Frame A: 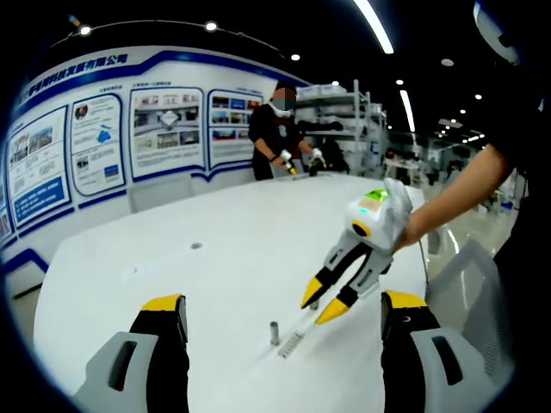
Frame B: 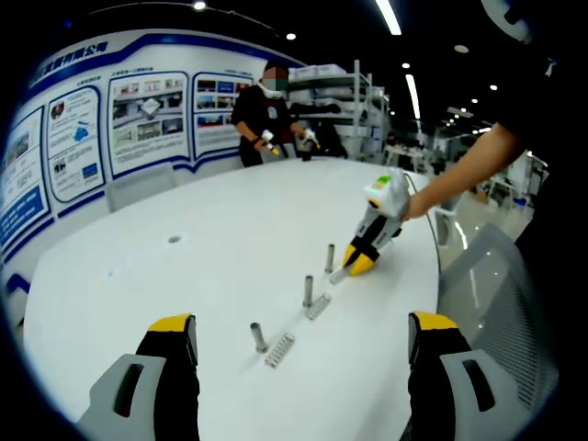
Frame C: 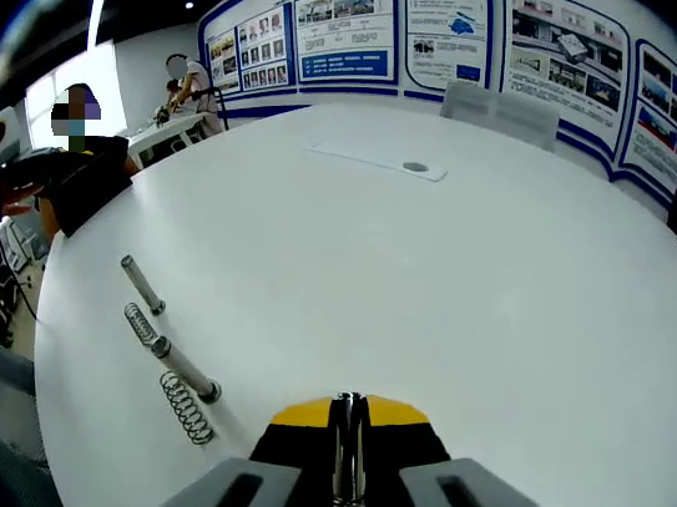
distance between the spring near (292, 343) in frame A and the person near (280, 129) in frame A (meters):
1.579
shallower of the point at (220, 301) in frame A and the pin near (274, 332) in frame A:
pin near (274, 332) in frame A
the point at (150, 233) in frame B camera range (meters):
0.467
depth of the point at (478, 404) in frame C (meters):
0.119
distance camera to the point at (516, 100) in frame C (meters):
0.620
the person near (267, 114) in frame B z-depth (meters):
1.336
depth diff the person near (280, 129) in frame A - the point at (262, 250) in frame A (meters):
1.008
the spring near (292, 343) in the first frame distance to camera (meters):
0.234
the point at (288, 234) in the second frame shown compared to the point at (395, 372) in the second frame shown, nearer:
point at (395, 372) in the second frame shown
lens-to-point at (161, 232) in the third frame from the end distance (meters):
0.583
